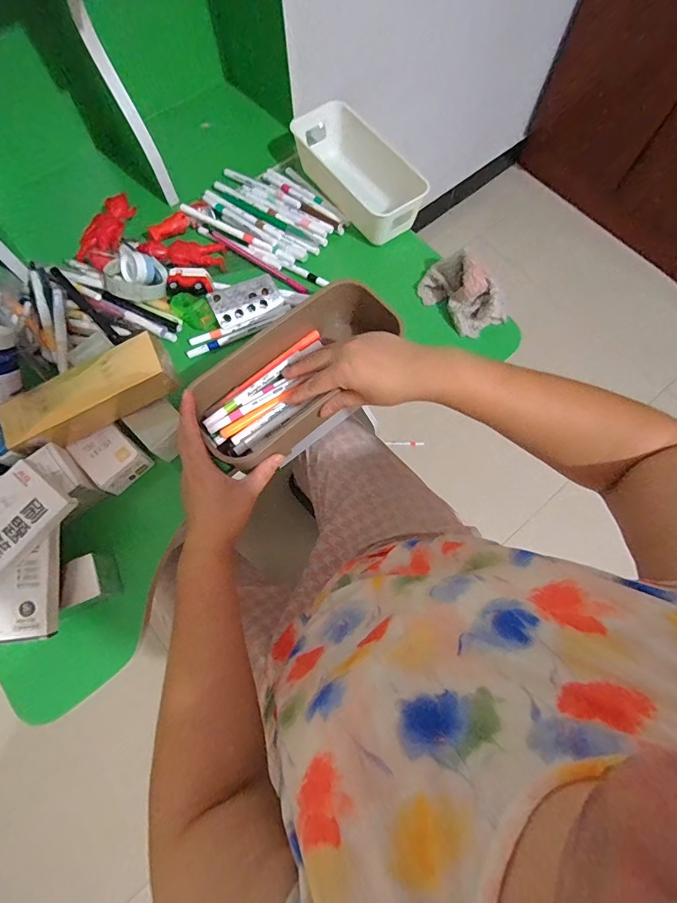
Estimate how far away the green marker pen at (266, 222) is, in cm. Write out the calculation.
Opposite edges: (222, 195), (320, 248)
Real size across the line of sight ≈ 15.6 cm
Size in pixels = sqrt((320 - 222)^2 + (248 - 195)^2) = 111 px
Focal length ≈ 410 px
Depth = focal length * real size / size in pixels = 410 * 15.6 / 111 = 57.6 cm
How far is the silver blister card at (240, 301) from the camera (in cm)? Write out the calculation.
Opposite edges: (213, 313), (279, 290)
Real size across the line of sight ≈ 9.0 cm
Size in pixels = sqrt((279 - 213)^2 + (313 - 290)^2) = 70 px
Depth = focal length * real size / size in pixels = 410 * 9.0 / 70 = 52.7 cm
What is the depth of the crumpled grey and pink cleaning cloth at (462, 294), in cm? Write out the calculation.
Opposite edges: (434, 263), (501, 324)
Real size across the line of sight ≈ 11.4 cm
Size in pixels = sqrt((501 - 434)^2 + (324 - 263)^2) = 91 px
Depth = focal length * real size / size in pixels = 410 * 11.4 / 91 = 51.4 cm
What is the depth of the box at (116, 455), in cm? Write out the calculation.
Opposite edges: (80, 439), (124, 491)
Real size across the line of sight ≈ 7.5 cm
Size in pixels = sqrt((124 - 80)^2 + (491 - 439)^2) = 68 px
Depth = focal length * real size / size in pixels = 410 * 7.5 / 68 = 45.2 cm
